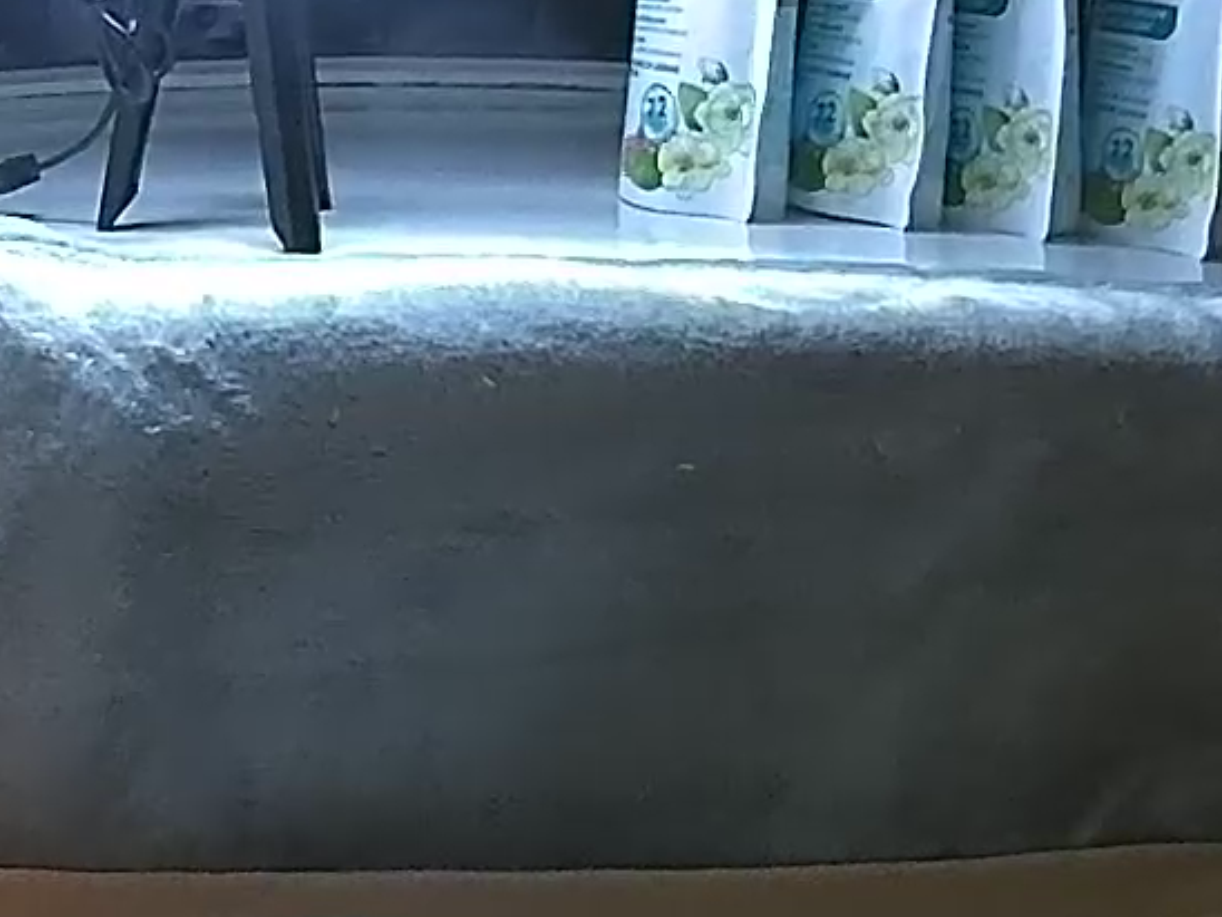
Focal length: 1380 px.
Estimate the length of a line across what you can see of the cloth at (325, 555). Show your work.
Real span ≈ 17.2 cm
Edge pixels: (317, 867), (334, 258)
Span in the image = √((334 - 317)² + (867 - 258)²) = 609 px
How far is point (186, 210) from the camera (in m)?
0.471
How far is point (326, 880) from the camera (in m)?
0.390
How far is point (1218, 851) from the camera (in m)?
0.416
